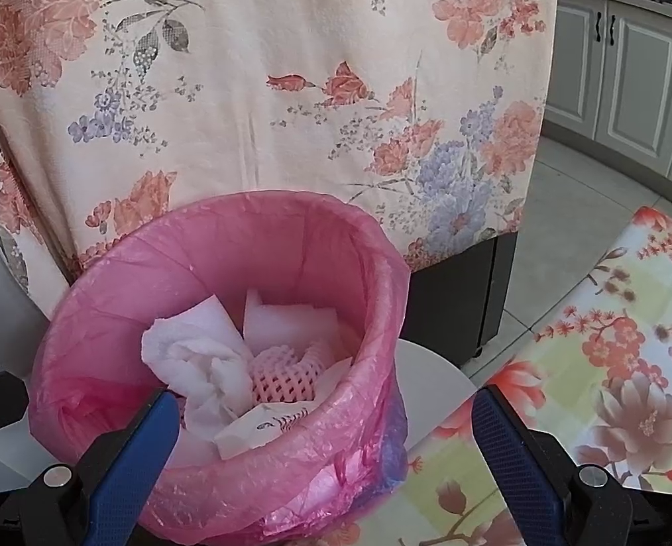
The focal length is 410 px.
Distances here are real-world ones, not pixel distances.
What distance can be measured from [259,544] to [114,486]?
157 mm

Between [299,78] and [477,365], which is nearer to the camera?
[299,78]

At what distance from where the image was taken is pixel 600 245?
1158 millimetres

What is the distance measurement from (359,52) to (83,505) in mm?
371

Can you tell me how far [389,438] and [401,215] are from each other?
29.7 cm

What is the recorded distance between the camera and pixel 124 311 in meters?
0.31

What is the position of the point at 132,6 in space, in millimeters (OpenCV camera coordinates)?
(-150, -201, 229)

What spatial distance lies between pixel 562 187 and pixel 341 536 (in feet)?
5.23

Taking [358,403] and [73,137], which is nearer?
[358,403]

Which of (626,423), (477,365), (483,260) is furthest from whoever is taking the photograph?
(477,365)

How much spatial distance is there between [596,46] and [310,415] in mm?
1768

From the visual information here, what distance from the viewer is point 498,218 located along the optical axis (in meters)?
0.60

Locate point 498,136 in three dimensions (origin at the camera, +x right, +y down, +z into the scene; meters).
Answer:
(0.222, -0.188, 0.507)

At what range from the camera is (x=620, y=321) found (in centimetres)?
25.7

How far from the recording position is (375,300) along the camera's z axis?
0.21 m

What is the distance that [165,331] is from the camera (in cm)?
28.0

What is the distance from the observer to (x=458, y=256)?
644 mm

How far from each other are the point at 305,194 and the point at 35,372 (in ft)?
0.75

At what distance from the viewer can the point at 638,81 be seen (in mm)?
1119

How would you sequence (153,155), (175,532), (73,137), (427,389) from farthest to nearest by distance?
(427,389), (153,155), (73,137), (175,532)

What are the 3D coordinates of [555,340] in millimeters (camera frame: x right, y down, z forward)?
(157, 47, 259)

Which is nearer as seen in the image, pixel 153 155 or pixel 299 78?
pixel 153 155

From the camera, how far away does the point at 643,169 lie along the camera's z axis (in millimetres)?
1306
